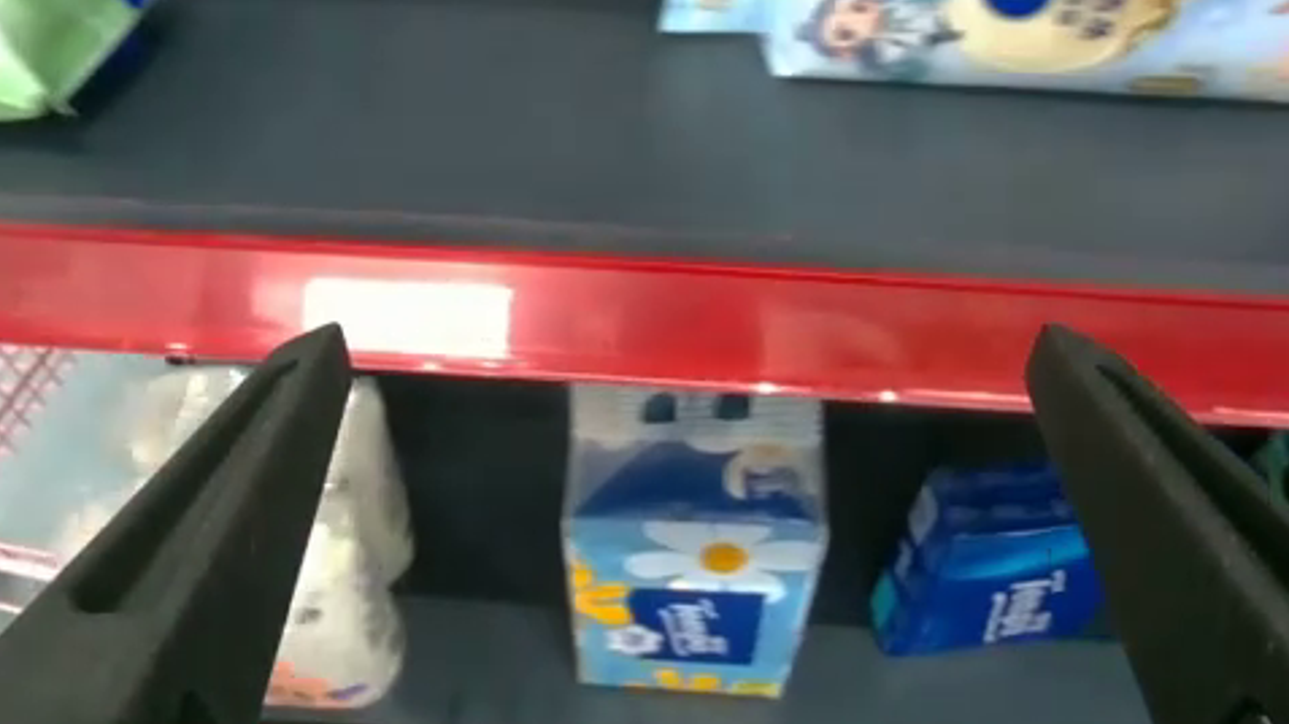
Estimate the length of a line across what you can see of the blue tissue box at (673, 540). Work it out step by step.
True span ≈ 12.5 cm
Edge pixels: (562, 533), (821, 550)
Span in pixels = √((821 - 562)² + (550 - 533)²) = 260 px
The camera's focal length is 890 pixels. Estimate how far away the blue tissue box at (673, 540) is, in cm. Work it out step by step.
Depth = focal length · true span / span in pixels = 890 · 12.5 / 260 = 42.8 cm
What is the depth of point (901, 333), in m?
0.25
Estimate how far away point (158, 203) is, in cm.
24.9
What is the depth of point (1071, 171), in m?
0.27
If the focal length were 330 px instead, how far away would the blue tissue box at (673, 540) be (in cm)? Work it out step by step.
Depth = focal length · true span / span in pixels = 330 · 12.5 / 260 = 15.9 cm
